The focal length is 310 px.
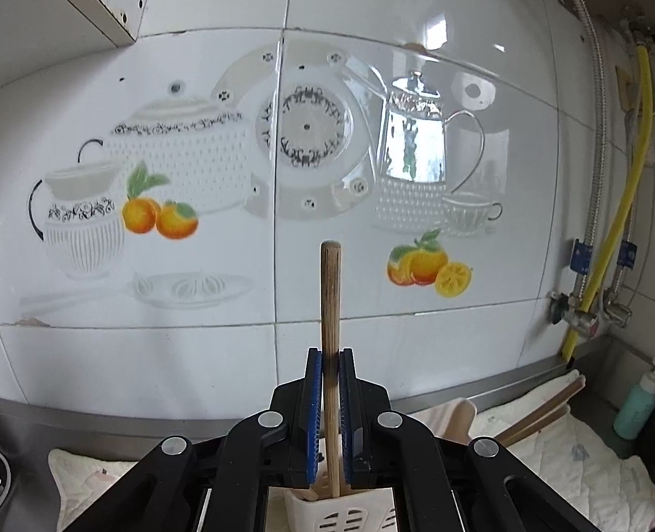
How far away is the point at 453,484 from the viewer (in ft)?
0.195

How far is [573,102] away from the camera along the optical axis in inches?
10.98

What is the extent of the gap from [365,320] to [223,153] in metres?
0.190

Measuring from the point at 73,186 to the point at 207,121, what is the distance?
127 mm

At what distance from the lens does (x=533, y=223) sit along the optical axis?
12.14 inches

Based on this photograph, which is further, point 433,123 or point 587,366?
point 587,366

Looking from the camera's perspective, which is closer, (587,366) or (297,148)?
(297,148)

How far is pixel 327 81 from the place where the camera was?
219mm

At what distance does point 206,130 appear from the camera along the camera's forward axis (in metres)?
0.209

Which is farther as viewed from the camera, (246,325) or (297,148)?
(246,325)

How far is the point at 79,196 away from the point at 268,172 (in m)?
0.163

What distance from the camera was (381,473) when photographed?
0.207ft

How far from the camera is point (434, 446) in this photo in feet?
0.211

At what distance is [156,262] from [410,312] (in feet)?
0.775

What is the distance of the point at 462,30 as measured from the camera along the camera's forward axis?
226 mm

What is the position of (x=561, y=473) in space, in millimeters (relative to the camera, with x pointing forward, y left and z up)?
(275, -334, -291)

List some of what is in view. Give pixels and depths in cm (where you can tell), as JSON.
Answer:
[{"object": "upright wooden chopstick", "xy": [330, 296]}, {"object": "white slotted utensil holder", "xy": [349, 524], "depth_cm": 19.4}]

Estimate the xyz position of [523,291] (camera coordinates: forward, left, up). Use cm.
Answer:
(33.3, -24.2, -2.9)
